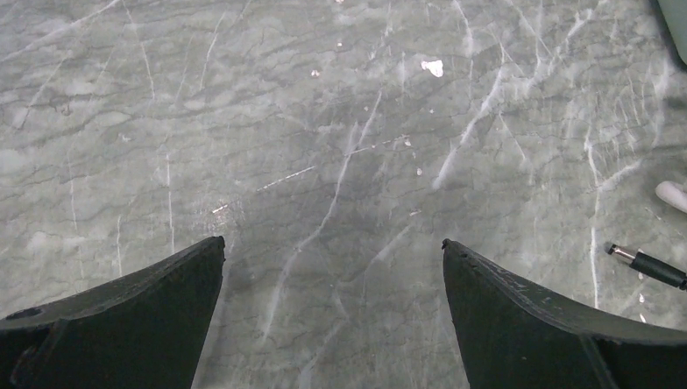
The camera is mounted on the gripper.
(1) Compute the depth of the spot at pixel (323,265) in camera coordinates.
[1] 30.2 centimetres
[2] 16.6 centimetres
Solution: [2]
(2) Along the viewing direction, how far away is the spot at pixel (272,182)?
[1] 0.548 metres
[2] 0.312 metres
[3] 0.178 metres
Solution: [3]
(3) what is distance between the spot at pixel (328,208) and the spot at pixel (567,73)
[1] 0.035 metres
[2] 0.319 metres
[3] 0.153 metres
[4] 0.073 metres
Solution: [3]
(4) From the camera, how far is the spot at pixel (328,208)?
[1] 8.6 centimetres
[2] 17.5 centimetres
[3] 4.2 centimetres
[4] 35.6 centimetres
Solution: [2]
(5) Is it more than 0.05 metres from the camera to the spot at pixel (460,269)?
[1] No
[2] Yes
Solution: [2]
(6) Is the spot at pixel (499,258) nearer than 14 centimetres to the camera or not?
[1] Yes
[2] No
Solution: [2]
